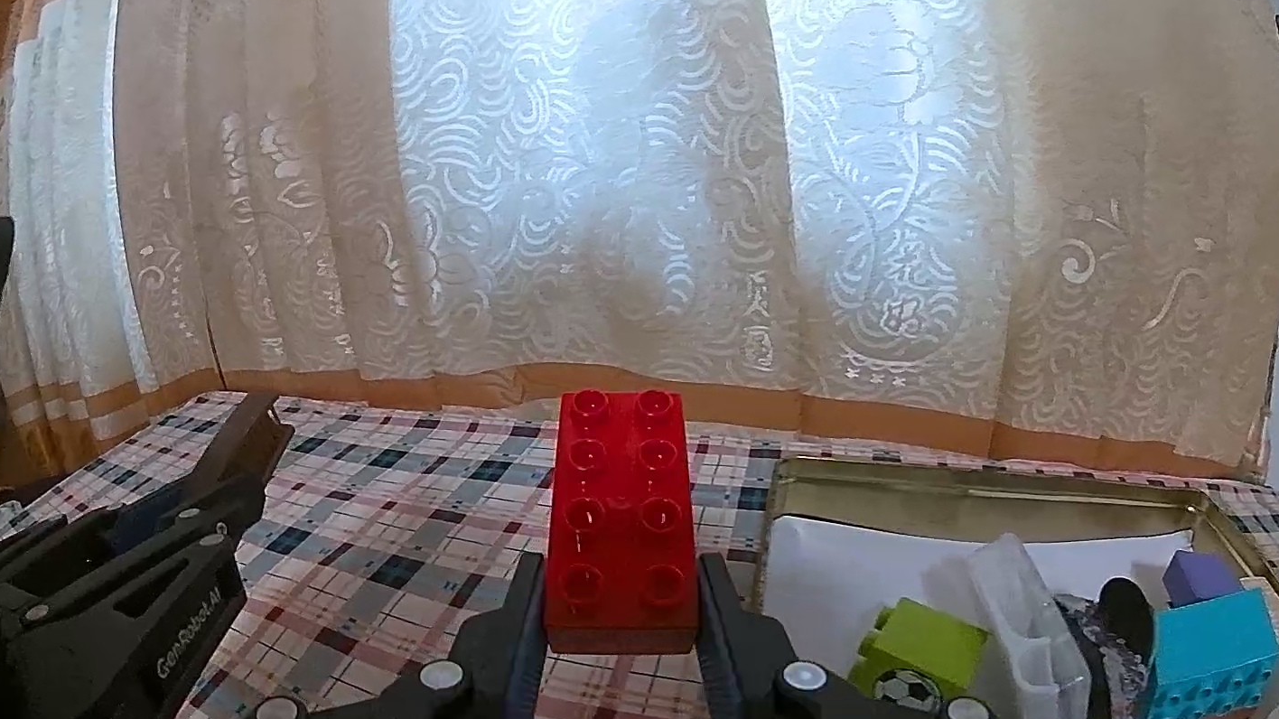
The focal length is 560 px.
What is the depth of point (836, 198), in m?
0.30
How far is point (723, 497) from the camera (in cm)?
31.9
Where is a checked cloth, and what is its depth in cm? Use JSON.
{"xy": [396, 527], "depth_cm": 29.6}
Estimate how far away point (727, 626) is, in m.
0.09
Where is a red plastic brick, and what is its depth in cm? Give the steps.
Location: (622, 544)
Edges: (551, 521), (692, 523)
Apparent size = √((692 - 551)² + (523 - 521)²) = 141 px
Physical size ≈ 2.9 cm
Distance = focal length × physical size / apparent size = 560 × 2.9 / 141 = 11.5 cm
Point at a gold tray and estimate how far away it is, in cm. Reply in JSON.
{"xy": [904, 499], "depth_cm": 24.9}
